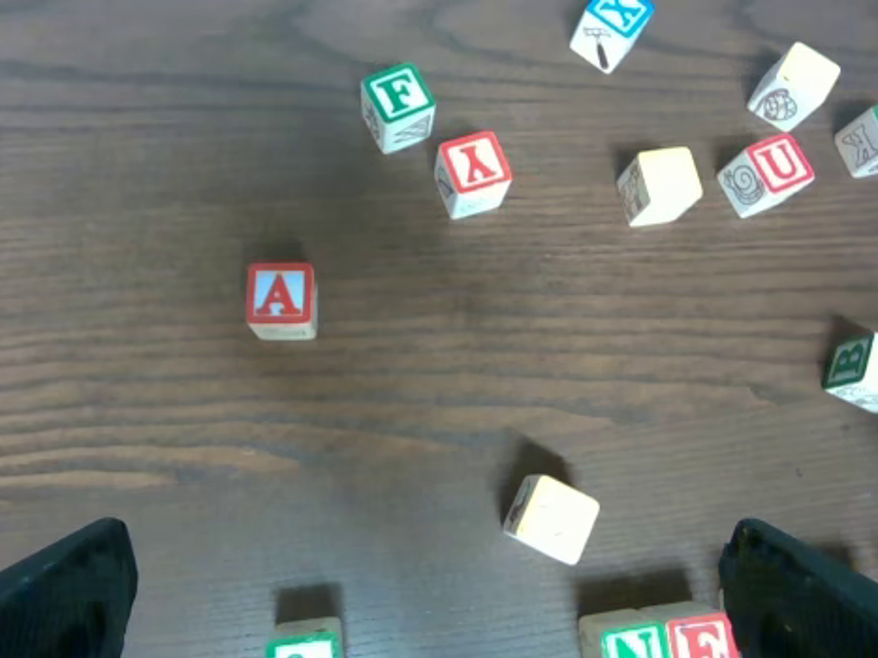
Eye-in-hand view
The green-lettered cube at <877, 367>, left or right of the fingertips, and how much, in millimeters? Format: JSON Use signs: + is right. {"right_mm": 228}
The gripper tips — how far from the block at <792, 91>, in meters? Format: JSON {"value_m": 0.368}
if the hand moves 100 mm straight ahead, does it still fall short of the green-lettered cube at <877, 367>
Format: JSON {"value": true}
